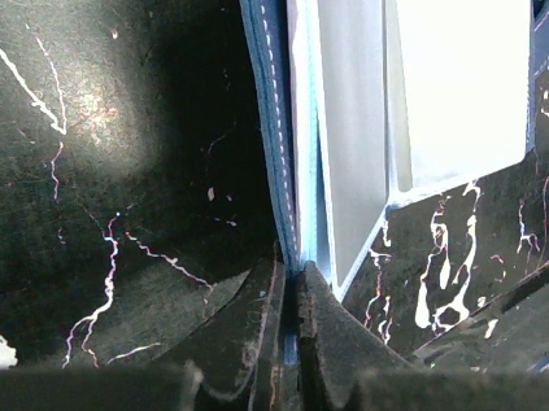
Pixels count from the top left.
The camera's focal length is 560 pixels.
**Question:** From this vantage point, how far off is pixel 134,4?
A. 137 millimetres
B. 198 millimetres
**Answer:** A. 137 millimetres

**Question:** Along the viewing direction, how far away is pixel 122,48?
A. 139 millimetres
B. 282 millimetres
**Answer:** A. 139 millimetres

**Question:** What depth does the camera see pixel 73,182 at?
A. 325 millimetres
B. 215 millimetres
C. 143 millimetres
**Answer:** C. 143 millimetres

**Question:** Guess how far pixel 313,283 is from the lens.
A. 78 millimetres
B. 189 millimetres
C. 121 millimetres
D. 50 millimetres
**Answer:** C. 121 millimetres

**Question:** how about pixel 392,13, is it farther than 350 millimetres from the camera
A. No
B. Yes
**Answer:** A. No

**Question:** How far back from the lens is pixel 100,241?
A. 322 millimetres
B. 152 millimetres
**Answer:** B. 152 millimetres

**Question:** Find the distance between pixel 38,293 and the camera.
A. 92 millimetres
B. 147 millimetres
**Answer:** B. 147 millimetres

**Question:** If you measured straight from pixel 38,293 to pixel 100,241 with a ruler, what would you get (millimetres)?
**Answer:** 20 millimetres.

